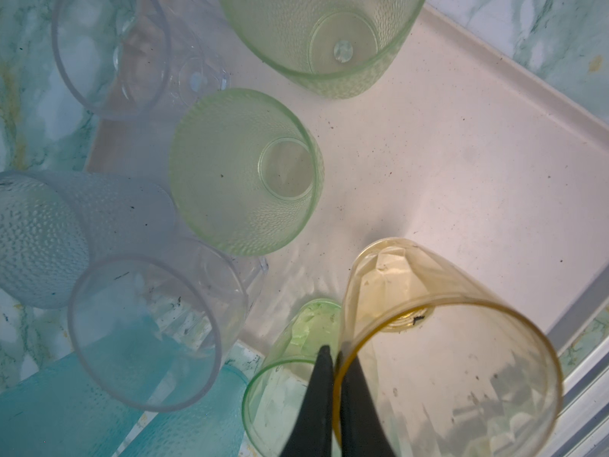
| the surface at <227, 362> observed depth (cm) | 25.9 |
| the surface at <443, 83> to the surface at <227, 362> dist (cm) | 28.4 |
| 3D dist the surface at <90, 390> to the surface at <589, 268> (cm) | 35.5 |
| 3D dist the surface at <83, 88> to the surface at <472, 72> (cm) | 29.7 |
